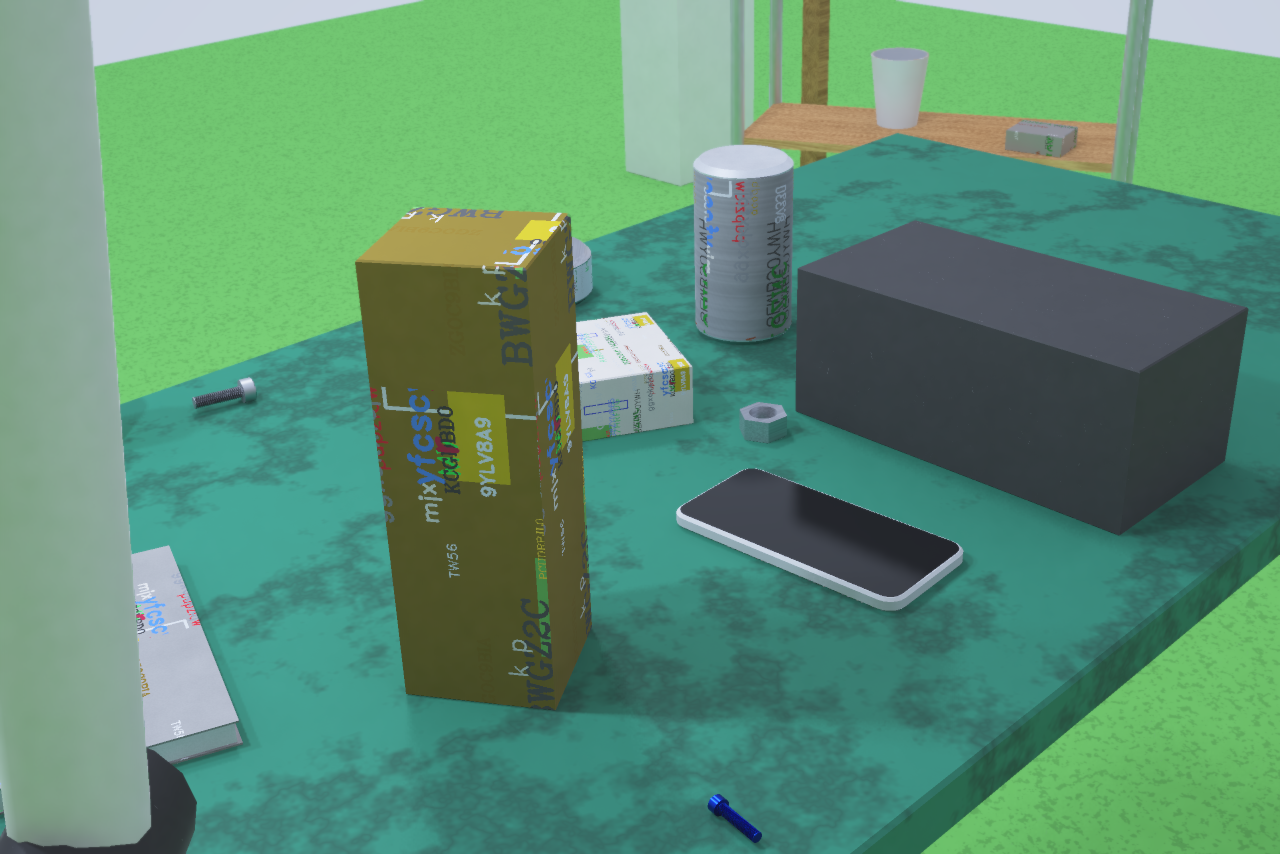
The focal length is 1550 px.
Estimate depth: the nut @ (763, 422). (Unit: m) Number only. 0.91
In the actual world, the spot at pixel (761, 198) is how far from the box @ (1020, 369)? (Unit: m) Number only. 0.25
How far away from the viewer does the box @ (1020, 369) sit? (Unit: m) Number only. 0.82
What's the distance from my viewpoint to the can @ (743, 243)? (Unit: m) Number only. 1.01
Measure the straight-line distance from the nut @ (763, 422) to the can @ (743, 243). (Unit: m) Number only. 0.15
How far back from the lens is the phone @ (822, 538)? (Unit: m) Number only. 0.80
Camera distance of the spot at pixel (1248, 571)? (Unit: m) Number only. 0.82
Distance between the spot at pixel (687, 327) and the phone @ (822, 538) please
(Unit: m) Number only. 0.31
